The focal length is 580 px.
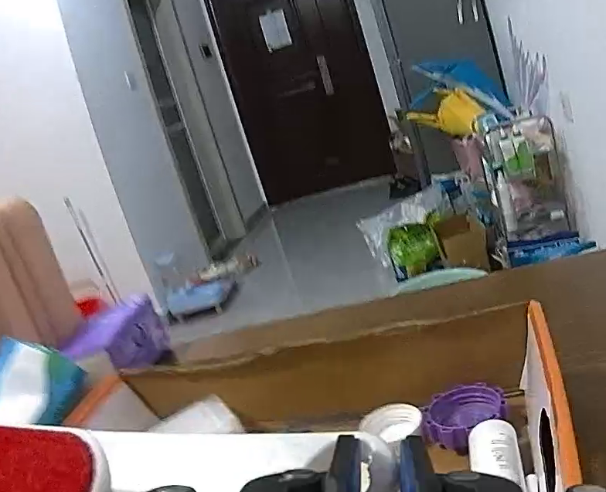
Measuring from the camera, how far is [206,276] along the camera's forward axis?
10.930 ft

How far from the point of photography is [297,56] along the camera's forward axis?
459.2 cm

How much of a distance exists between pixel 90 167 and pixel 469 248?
73.41 inches

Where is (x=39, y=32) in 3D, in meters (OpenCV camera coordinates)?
(-1.363, -1.107, 2.579)

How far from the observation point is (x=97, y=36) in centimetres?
289.1

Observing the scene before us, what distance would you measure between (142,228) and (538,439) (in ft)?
9.59

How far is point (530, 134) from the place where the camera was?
1802 mm

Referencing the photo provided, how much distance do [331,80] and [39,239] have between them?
13.876 feet

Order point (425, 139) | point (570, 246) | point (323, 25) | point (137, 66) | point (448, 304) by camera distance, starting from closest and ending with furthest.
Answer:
1. point (448, 304)
2. point (570, 246)
3. point (425, 139)
4. point (137, 66)
5. point (323, 25)

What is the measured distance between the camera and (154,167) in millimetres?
3313

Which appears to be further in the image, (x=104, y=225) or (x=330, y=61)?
(x=330, y=61)

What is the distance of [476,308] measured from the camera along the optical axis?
0.51 m

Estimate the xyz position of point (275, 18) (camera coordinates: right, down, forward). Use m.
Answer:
(-0.266, -1.892, 4.517)

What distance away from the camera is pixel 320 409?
15.65 inches

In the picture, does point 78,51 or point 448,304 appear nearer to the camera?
point 448,304

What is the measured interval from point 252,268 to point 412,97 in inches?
56.75

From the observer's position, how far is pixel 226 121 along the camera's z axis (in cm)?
456.4

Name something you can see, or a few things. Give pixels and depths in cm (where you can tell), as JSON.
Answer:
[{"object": "open cardboard box", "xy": [543, 374]}, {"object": "white cap", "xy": [392, 421], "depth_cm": 35.5}, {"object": "purple ribbed cap", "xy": [465, 413], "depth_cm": 33.0}, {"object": "small white bottle", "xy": [496, 448], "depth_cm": 28.4}]
